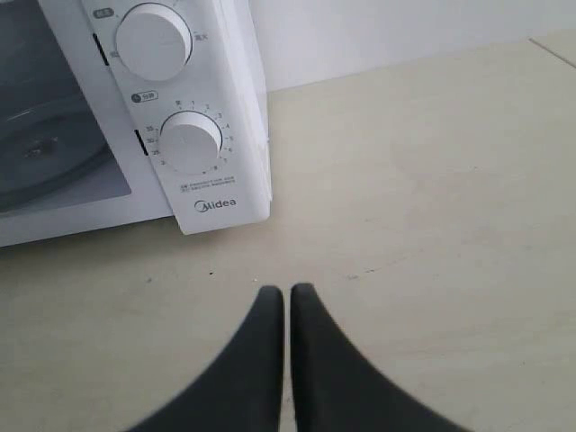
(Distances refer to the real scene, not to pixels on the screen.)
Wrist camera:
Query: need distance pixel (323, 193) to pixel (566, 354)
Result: Approximately 23.5 centimeters.
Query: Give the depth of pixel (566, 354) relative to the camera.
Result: Approximately 26.5 centimeters.
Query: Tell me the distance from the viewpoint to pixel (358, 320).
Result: Approximately 31.1 centimeters.
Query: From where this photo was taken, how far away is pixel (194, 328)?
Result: Approximately 33.3 centimeters.
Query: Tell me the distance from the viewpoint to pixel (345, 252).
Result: Approximately 36.6 centimeters.
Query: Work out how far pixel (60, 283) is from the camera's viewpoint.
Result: Approximately 40.4 centimeters.
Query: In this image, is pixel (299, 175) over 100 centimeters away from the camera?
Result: Nope.
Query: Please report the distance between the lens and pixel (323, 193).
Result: Approximately 43.5 centimeters.
